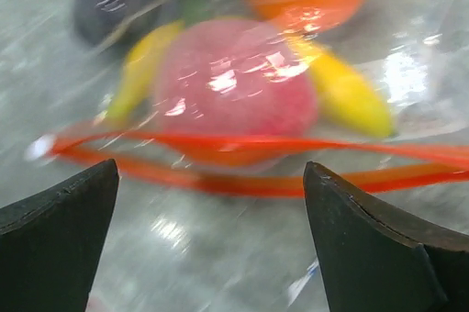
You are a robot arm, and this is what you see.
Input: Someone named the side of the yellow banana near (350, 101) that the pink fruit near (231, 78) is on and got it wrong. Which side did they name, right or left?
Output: Right.
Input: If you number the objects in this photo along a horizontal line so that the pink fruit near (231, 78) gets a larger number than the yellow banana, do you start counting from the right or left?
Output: Right.
